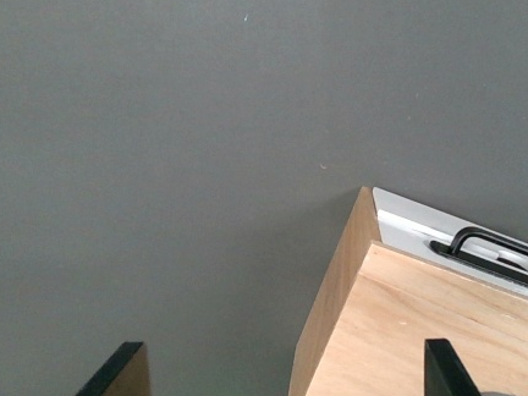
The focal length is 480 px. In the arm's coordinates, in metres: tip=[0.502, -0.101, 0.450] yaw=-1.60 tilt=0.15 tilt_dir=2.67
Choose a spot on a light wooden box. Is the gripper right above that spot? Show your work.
Light wooden box: pixel (498, 370)
Spot straight below the gripper: (332, 161)
Gap right in the image ~ 0.157 m
Gap up in the image ~ -0.163 m
Image right, in the arm's axes = (cos(yaw), sin(yaw)) = (cos(-1.60), sin(-1.60)) = (-0.029, -1.000)
Image up, in the arm's axes = (-sin(yaw), cos(yaw)) = (1.000, -0.029)
Move = gap right * image right + gap up * image up = 0.157 * (-0.029, -1.000) + (-0.163) * (1.000, -0.029) = (-0.168, -0.152) m
Goal = tip + move = (0.502, -0.101) + (-0.168, -0.152) = (0.334, -0.253) m
Distance to move = sqrt((-0.168)**2 + (-0.152)**2) = 0.227 m
Lined up (within 0.02 m)? 0.227 >= 0.02, so no
